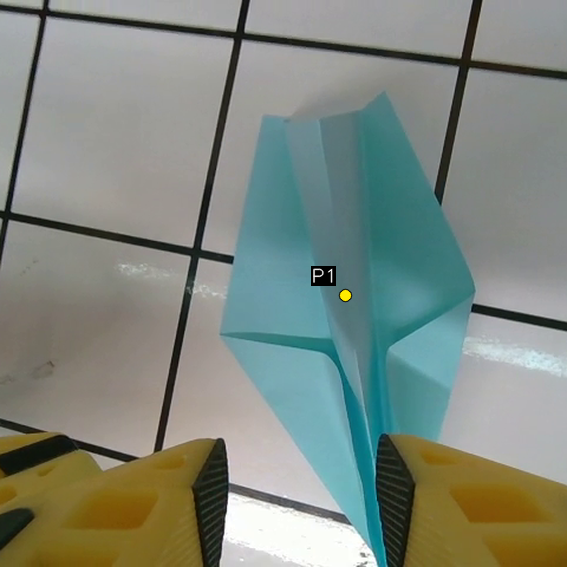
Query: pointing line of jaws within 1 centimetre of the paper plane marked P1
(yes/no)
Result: No.
